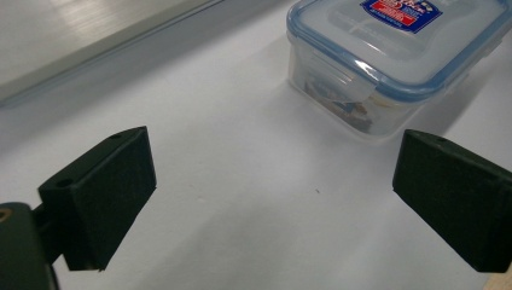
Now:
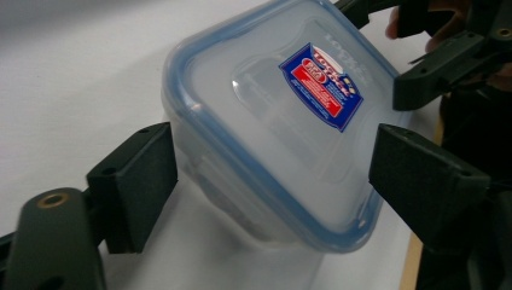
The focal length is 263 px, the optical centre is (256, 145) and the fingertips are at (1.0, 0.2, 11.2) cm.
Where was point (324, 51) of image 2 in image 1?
out of view
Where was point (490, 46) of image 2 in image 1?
out of view
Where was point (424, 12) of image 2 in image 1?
out of view
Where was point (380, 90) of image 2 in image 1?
[470, 5]
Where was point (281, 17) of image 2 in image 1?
out of view
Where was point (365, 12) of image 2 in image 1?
out of view
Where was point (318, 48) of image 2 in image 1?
out of view
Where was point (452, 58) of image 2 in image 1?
out of view
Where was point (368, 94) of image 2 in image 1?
[450, 10]
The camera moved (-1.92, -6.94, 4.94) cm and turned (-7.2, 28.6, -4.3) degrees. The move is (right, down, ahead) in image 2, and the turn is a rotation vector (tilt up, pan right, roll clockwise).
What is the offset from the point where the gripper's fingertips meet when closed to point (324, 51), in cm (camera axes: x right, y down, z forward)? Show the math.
Same point in image 1: out of view, so can't triangulate
Estimated depth: about 12.5 cm
Right of the camera = (x - centre x) * depth / focal length = (324 - 256) * 12.5 / 263 = 3.2 cm
Down from the camera = (y - centre y) * depth / focal length = (51 - 145) * 12.5 / 263 = -4.5 cm
From the fingertips = (right, down, depth) - fingertips = (3.2, -4.5, 12.5) - (1.0, 0.2, 11.2) = (2.2, -4.7, 1.3) cm
Between the fingers? no
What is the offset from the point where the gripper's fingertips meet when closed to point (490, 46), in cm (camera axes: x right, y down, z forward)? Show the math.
Same point in image 1: out of view, so can't triangulate
Estimated depth: about 12.8 cm
Right of the camera = (x - centre x) * depth / focal length = (490 - 256) * 12.8 / 263 = 11.4 cm
Down from the camera = (y - centre y) * depth / focal length = (46 - 145) * 12.8 / 263 = -4.8 cm
From the fingertips = (right, down, depth) - fingertips = (11.4, -4.8, 12.8) - (1.0, 0.2, 11.2) = (10.4, -5.0, 1.6) cm
Between the fingers? no
